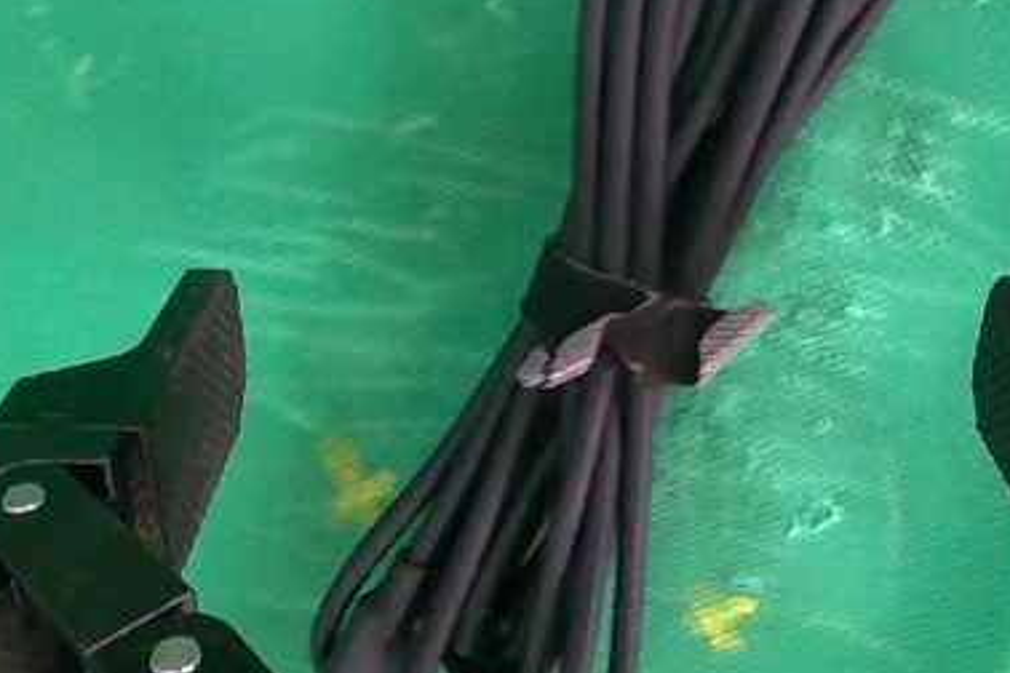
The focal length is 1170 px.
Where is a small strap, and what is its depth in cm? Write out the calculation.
Pixel: (597, 316)
Edge pixels: (523, 308), (720, 368)
Size in pixels = sqrt((720 - 523)^2 + (368 - 308)^2) = 206 px
Real size: about 3.0 cm
Distance from the camera = focal length * real size / size in pixels = 1170 * 3.0 / 206 = 17.0 cm
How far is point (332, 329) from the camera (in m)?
0.19
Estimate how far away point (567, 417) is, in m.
0.17
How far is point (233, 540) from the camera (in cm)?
19.5
